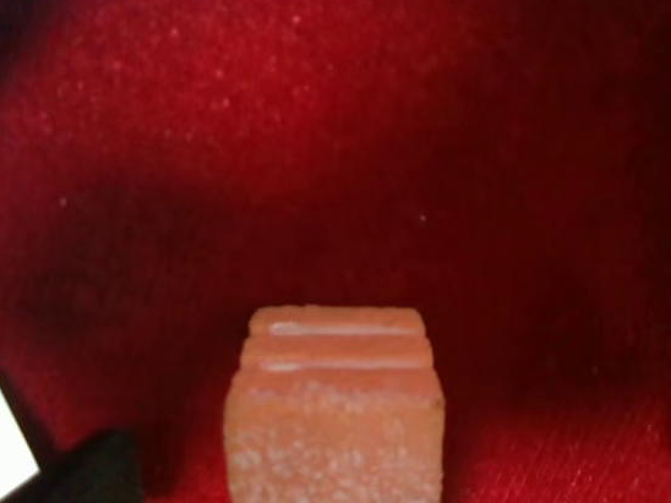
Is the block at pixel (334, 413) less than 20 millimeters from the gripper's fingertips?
no
